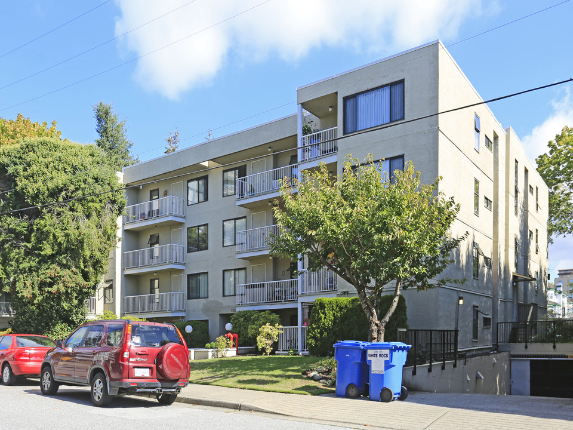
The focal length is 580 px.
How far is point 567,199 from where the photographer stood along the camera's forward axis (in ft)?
129

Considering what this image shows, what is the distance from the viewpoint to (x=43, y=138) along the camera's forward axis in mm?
25792

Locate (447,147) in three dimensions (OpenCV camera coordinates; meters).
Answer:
(6.01, -2.52, 21.70)

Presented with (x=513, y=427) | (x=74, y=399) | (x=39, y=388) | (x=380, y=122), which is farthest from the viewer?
(x=380, y=122)

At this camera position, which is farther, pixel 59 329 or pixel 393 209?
pixel 59 329

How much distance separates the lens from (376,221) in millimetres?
14490

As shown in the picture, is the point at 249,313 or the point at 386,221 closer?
the point at 386,221

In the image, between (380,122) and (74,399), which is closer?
(74,399)

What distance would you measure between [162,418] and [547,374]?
2268cm

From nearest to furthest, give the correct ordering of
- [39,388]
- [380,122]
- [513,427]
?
1. [513,427]
2. [39,388]
3. [380,122]

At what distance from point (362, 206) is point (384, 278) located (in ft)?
6.48

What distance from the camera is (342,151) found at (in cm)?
2332

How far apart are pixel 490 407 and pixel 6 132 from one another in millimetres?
33024

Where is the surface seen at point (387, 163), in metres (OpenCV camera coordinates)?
(3.82, -1.95, 21.96)

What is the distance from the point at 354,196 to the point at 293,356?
31.0 ft

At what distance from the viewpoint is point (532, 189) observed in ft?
119

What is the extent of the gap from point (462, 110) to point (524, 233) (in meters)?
13.3

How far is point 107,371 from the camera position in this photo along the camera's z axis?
38.3 ft

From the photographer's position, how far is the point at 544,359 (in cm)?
2684

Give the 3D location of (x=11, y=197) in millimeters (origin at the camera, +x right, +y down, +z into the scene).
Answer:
(-12029, -743, 25281)

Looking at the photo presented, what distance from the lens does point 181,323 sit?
29.6m

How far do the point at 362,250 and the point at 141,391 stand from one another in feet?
21.4

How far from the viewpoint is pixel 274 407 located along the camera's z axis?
11.9m
